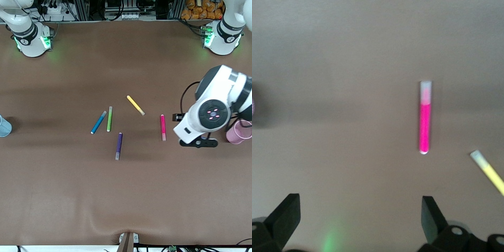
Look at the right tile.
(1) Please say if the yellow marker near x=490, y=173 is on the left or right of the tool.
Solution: Right.
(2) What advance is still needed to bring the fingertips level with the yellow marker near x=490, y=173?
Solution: 22.1cm.
